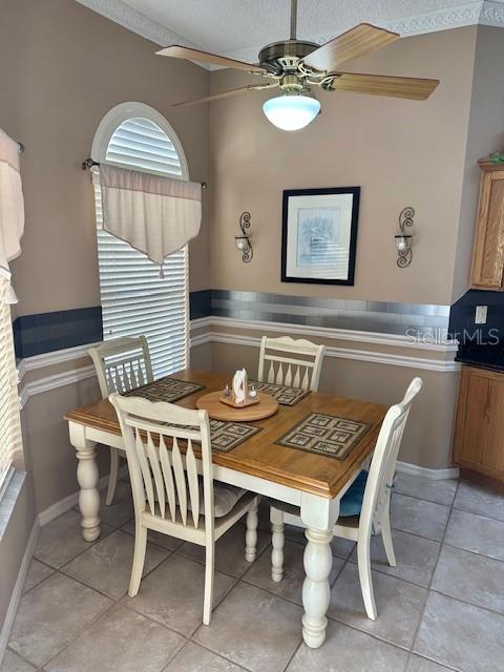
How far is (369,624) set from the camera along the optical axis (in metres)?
2.07

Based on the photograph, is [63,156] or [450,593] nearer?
[450,593]

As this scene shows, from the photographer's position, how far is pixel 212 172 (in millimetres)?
3980

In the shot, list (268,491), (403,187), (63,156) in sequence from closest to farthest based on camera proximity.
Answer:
(268,491) < (63,156) < (403,187)

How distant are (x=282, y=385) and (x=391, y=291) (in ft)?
3.69

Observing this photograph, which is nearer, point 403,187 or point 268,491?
point 268,491

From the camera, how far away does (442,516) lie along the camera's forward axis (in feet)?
9.59

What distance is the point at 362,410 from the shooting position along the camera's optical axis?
2.50m

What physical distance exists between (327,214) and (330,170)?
32cm

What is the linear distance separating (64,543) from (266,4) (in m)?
3.38

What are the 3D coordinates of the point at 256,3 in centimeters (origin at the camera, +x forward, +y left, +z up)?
(279, -3, 201)

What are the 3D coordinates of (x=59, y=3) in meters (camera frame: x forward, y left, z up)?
(2.55, 1.06, 1.83)

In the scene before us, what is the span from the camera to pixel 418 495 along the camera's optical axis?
3.17 meters

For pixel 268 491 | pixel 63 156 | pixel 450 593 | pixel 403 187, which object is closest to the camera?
pixel 268 491

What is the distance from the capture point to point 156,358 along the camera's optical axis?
3.55m

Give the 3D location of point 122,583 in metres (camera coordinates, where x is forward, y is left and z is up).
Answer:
(2.31, 0.65, -1.24)

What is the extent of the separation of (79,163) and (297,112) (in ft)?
4.89

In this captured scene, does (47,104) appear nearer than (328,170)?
Yes

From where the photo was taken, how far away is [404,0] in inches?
108

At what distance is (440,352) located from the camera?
3242 mm

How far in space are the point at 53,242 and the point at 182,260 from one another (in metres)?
1.24

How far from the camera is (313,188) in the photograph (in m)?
3.54

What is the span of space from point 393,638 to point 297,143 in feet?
10.6
